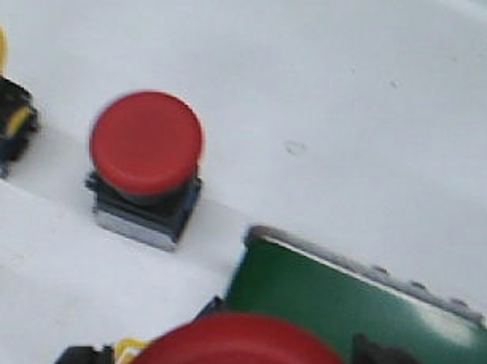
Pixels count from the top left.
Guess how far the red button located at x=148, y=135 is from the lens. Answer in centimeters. 26.0
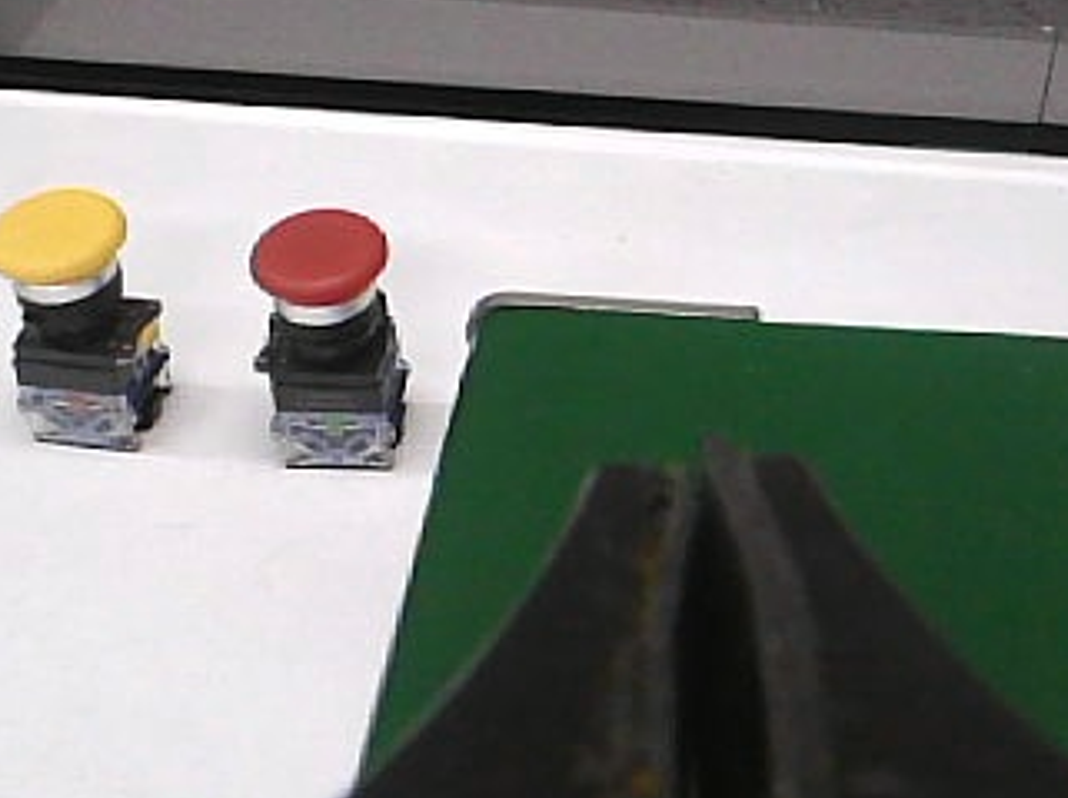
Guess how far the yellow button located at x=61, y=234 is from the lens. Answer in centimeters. 46.5
